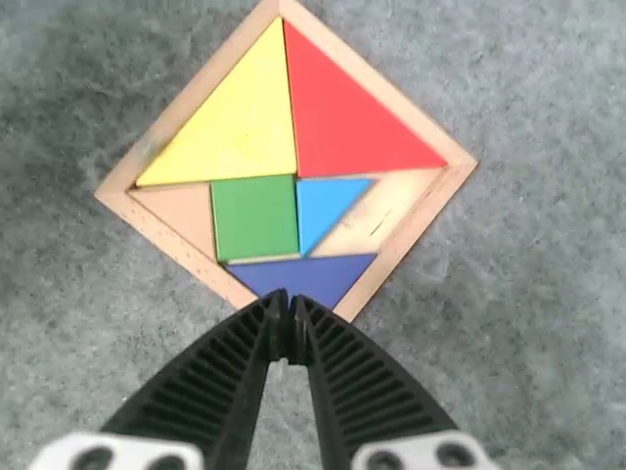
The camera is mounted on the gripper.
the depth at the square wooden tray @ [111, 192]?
19.1cm
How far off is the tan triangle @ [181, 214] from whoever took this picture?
19.3cm
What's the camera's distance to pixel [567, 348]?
22.0cm
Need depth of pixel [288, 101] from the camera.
19.6cm
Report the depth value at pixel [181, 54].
20.0cm
